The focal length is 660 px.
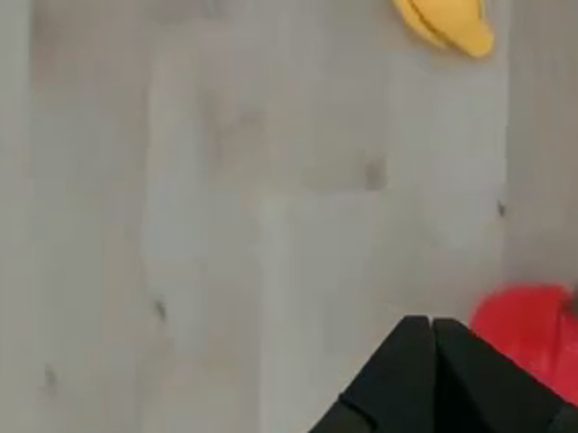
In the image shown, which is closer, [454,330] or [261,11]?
[454,330]

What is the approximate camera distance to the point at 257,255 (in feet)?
0.833

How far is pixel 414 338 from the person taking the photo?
0.095m

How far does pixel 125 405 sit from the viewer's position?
0.851 feet

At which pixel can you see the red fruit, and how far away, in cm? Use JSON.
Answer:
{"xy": [558, 348], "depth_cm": 19.9}

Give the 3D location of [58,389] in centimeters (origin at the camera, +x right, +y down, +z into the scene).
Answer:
(-8.7, 6.7, 26.3)

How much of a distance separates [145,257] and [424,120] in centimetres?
11.8

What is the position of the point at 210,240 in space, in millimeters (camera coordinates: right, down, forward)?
(-29, 9, 257)

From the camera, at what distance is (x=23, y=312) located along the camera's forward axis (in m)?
0.266

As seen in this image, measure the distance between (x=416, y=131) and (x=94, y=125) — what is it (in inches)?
4.84

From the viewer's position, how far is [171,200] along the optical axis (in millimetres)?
259

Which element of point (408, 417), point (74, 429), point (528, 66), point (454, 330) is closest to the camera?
point (408, 417)

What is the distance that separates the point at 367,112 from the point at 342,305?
0.074 m

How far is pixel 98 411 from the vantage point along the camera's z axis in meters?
0.261

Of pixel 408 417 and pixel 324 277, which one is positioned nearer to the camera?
pixel 408 417

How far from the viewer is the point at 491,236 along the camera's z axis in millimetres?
242

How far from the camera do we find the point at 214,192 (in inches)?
10.12

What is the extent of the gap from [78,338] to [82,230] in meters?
0.041
